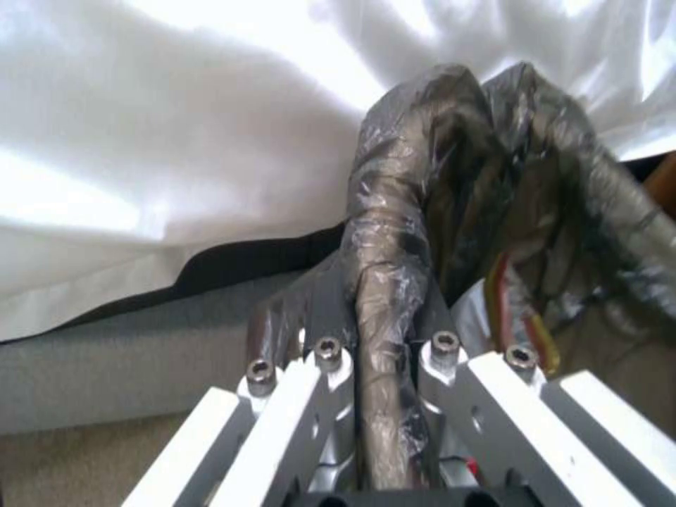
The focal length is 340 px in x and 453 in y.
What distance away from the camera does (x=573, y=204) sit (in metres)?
0.16

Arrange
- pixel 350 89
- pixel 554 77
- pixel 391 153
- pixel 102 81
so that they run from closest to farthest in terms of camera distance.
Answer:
pixel 391 153, pixel 102 81, pixel 350 89, pixel 554 77

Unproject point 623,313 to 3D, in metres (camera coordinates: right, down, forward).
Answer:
(0.139, 0.021, 0.168)

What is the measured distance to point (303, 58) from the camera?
210mm

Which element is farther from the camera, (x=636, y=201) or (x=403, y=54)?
(x=403, y=54)

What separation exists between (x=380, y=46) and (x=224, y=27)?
9.9 centimetres

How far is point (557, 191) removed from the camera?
0.17 meters

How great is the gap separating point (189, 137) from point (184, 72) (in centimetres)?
3.2

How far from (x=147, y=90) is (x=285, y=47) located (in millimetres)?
78

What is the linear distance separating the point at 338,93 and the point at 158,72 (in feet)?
0.35

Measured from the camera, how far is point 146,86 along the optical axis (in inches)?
7.23

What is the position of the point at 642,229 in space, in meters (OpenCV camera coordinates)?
(0.134, -0.009, 0.152)

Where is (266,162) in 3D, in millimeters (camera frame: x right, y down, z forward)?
(-49, -49, 240)

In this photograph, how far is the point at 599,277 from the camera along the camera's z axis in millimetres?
169

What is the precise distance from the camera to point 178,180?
0.729ft

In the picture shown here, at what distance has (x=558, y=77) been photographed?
300mm

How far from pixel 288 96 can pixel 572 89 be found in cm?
26.7

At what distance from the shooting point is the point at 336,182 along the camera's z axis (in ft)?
0.90

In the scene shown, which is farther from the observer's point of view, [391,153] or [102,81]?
[102,81]

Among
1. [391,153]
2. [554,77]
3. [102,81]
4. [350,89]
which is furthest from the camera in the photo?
[554,77]

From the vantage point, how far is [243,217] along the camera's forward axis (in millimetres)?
256

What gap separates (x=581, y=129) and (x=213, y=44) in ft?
0.61
